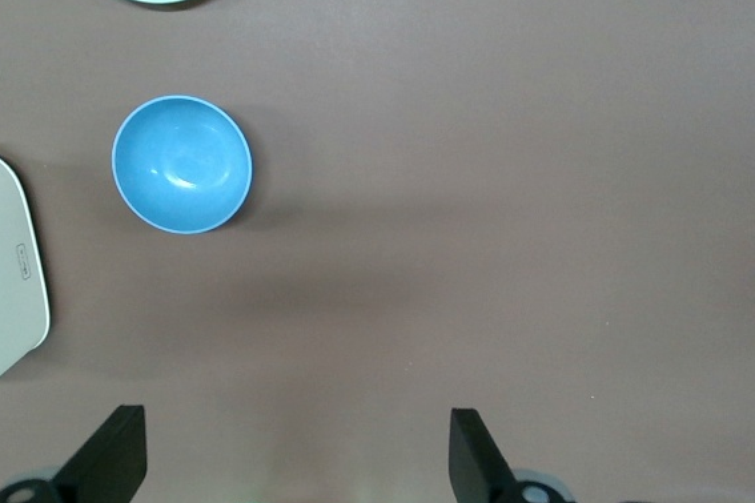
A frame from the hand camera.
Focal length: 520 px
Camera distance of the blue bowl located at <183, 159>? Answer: Roughly 53 centimeters from the viewpoint.
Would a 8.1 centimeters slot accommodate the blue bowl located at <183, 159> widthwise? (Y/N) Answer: N
